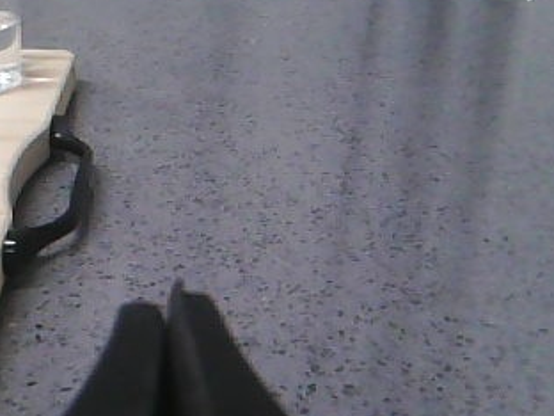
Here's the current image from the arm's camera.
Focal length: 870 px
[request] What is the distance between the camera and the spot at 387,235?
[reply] 33.0 cm or so.
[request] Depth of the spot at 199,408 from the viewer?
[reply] That's 8.7 cm.
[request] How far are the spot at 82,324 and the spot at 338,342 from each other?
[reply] The distance is about 7.8 cm.
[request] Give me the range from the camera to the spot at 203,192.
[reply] Depth: 35.0 cm.
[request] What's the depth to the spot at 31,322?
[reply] It's 26.6 cm away.
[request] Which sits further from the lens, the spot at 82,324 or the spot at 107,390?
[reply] It's the spot at 82,324.
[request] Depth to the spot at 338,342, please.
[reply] 27.2 cm or so.
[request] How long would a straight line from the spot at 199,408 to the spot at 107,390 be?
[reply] About 1.0 cm apart.
